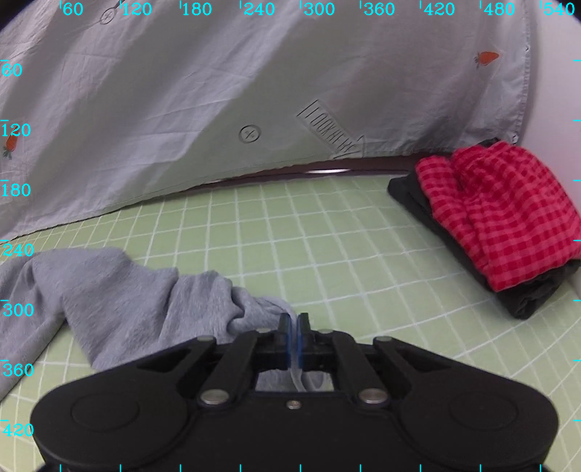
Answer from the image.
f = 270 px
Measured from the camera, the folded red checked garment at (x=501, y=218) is 0.224 meters away.
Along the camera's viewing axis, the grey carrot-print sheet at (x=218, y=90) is 0.285 meters out.
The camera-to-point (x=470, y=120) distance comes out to 0.392 meters.
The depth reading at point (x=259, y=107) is 0.310 meters.
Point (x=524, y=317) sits 0.228 meters from the camera.
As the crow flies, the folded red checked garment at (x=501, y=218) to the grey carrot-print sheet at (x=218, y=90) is 0.360 meters.
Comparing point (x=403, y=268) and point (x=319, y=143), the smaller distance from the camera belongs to point (x=403, y=268).
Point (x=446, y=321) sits 0.237 meters from the camera.
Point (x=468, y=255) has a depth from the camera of 0.253 meters.
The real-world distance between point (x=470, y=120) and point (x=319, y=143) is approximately 0.310 meters.
